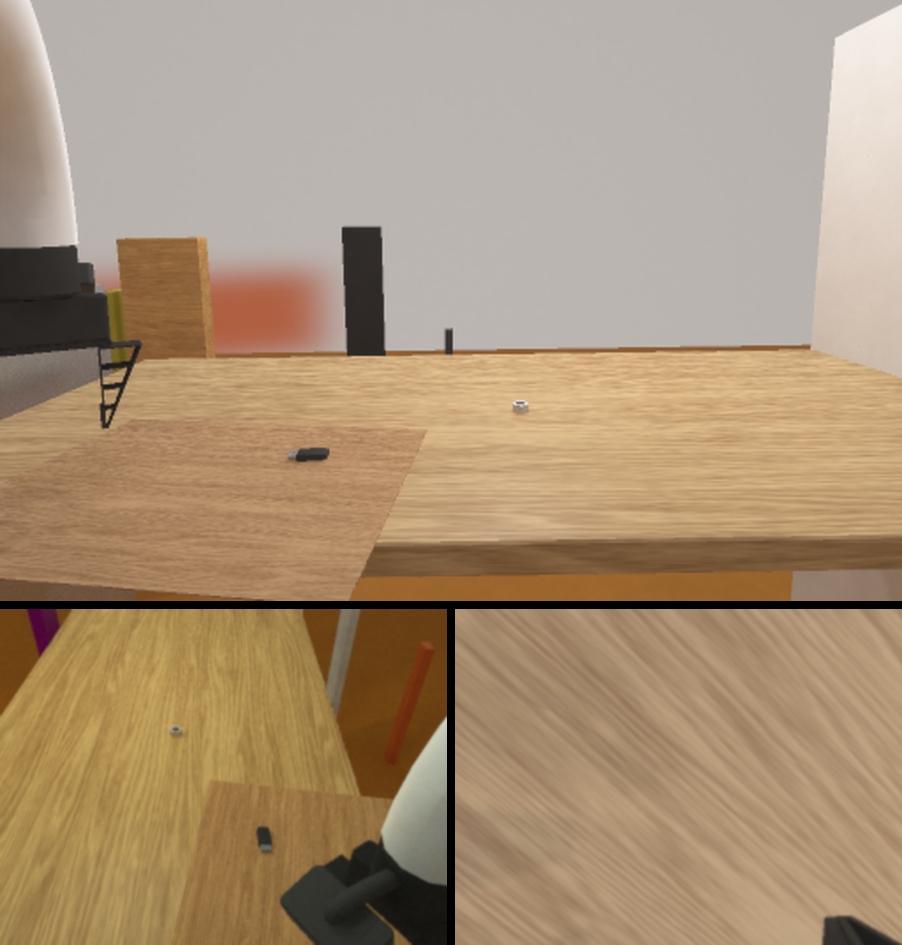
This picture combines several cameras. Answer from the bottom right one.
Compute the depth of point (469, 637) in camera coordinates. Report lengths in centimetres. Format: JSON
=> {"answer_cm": 17.6}
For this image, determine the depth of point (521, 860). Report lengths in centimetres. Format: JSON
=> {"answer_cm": 19.4}
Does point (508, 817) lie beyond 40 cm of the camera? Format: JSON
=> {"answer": false}
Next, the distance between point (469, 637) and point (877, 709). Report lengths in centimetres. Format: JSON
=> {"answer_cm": 10.2}
